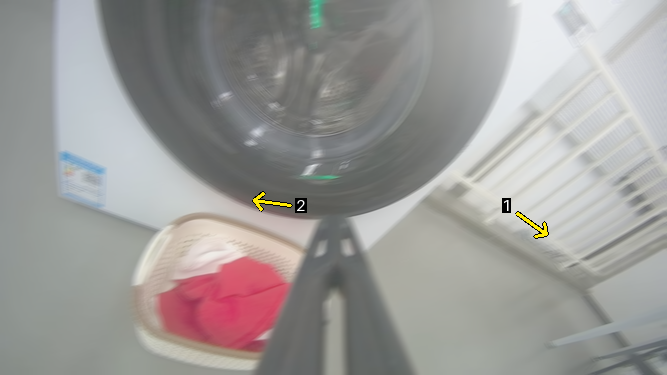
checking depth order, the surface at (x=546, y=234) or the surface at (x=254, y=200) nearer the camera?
surface at (x=254, y=200)

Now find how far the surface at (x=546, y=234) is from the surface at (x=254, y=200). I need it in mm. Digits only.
2418

